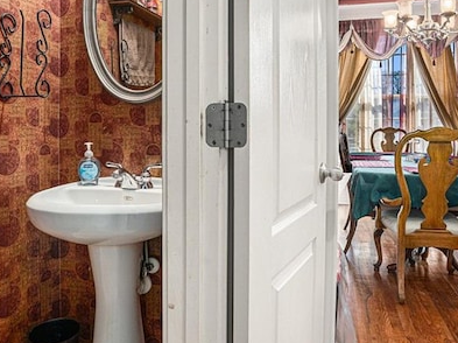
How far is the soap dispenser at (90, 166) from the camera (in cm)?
165.6
